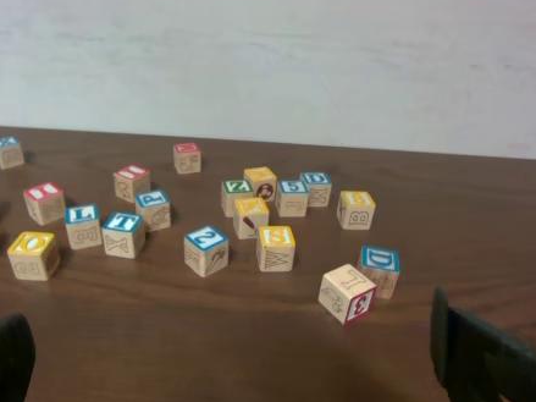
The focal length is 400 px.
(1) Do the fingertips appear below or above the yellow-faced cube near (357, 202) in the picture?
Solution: Below.
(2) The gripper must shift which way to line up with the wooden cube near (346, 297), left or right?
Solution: Right.
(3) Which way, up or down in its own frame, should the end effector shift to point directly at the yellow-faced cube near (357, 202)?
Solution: Down.
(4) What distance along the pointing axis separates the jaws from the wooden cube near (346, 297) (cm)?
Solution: 17.3 cm.
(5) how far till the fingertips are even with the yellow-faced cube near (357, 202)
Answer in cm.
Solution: 30.1 cm.
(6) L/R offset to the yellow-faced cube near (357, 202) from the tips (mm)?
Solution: 129 mm to the right.
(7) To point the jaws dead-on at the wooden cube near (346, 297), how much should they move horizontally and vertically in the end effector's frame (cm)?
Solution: 8.7 cm to the right, then 11.7 cm down.
